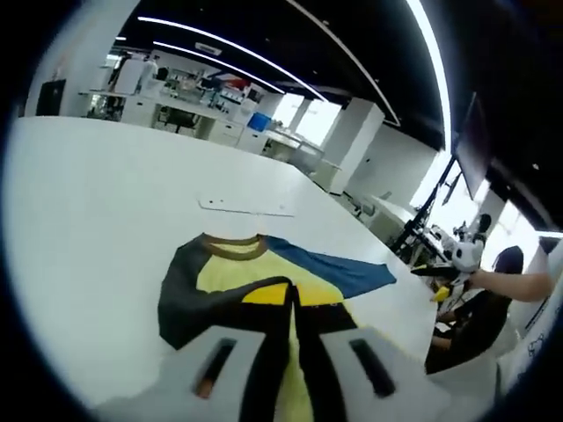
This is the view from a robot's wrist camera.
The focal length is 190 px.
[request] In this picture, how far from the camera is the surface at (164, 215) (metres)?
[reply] About 0.304 metres.
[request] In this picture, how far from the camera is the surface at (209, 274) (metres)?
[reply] About 0.249 metres.
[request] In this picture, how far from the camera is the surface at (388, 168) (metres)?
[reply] About 4.550 metres.
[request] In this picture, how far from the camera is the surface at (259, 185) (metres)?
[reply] About 0.678 metres.
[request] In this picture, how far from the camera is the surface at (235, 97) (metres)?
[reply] About 5.525 metres.
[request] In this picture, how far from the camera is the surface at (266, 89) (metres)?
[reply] About 6.051 metres.
